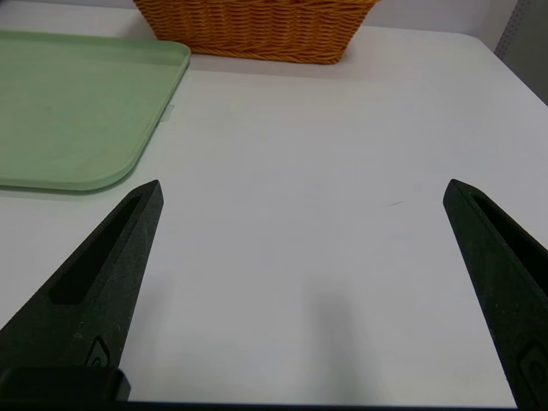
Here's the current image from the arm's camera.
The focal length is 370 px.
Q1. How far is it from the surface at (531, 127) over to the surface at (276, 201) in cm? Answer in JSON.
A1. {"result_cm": 28.4}

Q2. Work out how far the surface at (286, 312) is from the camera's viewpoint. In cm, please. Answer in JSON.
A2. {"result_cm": 20.4}

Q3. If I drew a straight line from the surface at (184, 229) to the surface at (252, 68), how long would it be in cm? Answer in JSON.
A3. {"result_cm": 26.0}

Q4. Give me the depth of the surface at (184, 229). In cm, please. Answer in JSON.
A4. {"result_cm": 24.3}

